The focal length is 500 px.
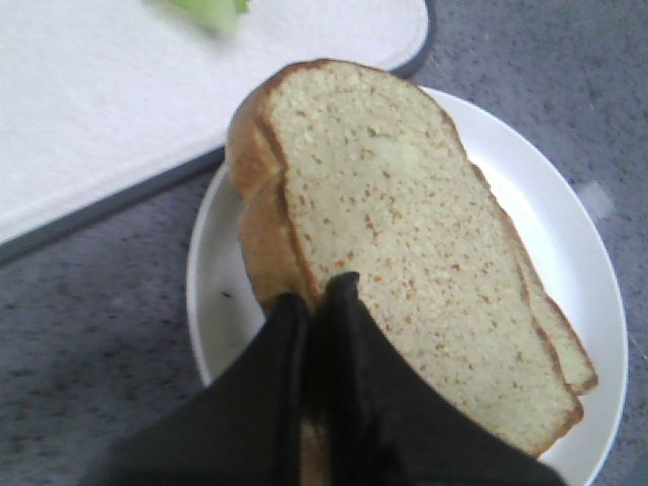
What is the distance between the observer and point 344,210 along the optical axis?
5.56 inches

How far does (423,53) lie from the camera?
0.815 feet

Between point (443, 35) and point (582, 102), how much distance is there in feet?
0.287

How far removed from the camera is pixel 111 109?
0.194 m

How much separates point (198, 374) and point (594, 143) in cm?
23.4

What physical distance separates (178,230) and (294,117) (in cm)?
7.9

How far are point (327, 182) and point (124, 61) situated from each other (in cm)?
11.5

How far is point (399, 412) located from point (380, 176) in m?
0.093

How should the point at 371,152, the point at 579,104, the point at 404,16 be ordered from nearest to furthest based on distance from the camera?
the point at 371,152
the point at 404,16
the point at 579,104

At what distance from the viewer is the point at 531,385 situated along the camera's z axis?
0.157 meters

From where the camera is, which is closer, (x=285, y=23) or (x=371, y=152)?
(x=371, y=152)

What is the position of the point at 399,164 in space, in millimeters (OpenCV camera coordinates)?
(24, -18, 162)

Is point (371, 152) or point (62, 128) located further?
point (62, 128)

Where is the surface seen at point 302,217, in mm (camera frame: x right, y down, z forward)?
(-6, -1, 130)

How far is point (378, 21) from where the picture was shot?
24.5cm

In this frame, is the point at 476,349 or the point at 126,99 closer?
the point at 476,349

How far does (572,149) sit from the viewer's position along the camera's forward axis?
0.870ft

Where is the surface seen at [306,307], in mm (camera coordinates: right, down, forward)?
(-4, 21, 119)

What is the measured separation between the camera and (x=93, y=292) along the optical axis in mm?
179

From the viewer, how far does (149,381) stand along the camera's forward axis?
175mm

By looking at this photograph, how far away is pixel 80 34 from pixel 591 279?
24.0cm

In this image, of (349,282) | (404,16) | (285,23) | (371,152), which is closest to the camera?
(349,282)

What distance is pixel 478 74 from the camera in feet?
0.861
